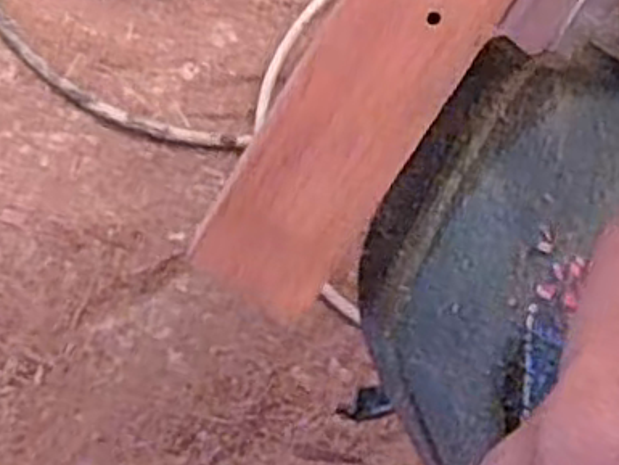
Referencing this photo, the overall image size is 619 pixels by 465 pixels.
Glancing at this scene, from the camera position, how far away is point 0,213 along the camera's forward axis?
2.043ft

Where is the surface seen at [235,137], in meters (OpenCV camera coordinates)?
(-0.043, -0.057, 0.610)

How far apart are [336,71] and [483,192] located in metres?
0.04

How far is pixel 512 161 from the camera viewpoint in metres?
0.22

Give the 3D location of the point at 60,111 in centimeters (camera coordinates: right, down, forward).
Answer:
(-14.8, -7.4, 62.6)

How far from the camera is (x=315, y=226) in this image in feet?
0.75

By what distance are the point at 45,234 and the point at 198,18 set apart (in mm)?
157

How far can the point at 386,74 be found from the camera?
0.714 feet

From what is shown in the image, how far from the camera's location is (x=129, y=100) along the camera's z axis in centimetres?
62.0

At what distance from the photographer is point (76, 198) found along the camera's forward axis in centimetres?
61.7

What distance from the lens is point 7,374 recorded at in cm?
60.8

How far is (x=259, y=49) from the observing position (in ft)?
2.03

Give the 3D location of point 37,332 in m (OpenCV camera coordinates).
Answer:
(-0.154, 0.056, 0.608)

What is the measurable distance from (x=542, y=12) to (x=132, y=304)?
447mm

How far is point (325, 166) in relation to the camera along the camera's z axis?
22.5 cm

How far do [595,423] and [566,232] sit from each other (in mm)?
98
